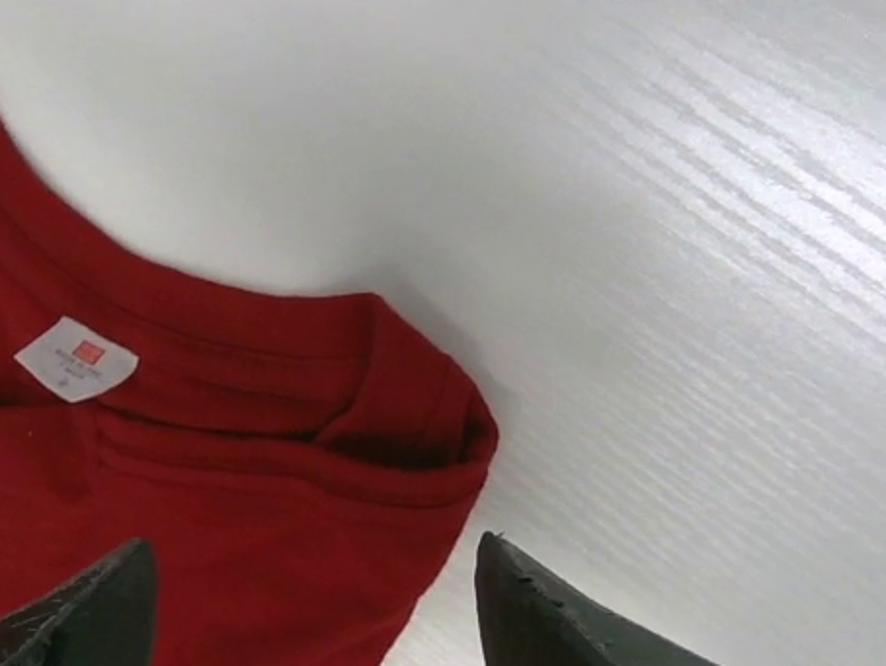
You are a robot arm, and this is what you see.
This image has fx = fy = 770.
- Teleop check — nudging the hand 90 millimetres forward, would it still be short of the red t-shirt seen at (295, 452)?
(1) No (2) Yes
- (1) No
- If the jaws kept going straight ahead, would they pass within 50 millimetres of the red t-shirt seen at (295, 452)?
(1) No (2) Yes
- (2) Yes
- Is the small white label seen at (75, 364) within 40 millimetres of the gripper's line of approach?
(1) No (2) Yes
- (1) No
